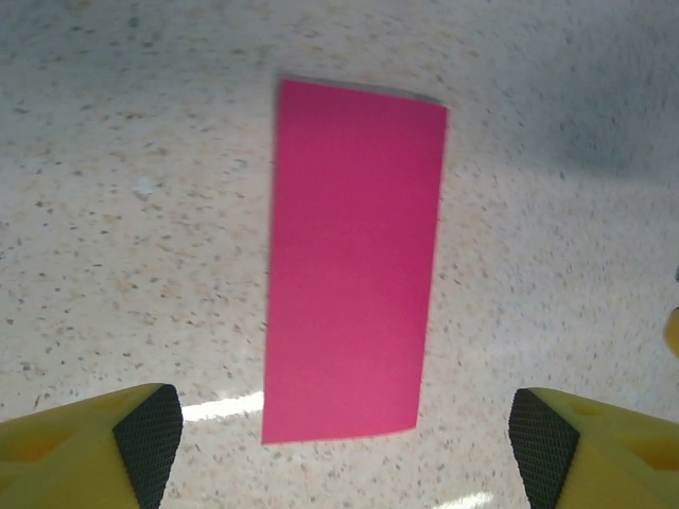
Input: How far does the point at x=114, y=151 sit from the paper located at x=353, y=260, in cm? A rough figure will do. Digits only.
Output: 13
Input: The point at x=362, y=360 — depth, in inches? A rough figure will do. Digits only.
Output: 9
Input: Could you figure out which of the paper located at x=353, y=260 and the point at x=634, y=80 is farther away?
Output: point at x=634, y=80
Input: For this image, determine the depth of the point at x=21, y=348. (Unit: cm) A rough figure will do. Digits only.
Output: 18
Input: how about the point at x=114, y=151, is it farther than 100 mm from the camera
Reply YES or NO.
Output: YES
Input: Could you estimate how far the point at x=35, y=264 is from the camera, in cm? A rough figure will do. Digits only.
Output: 17
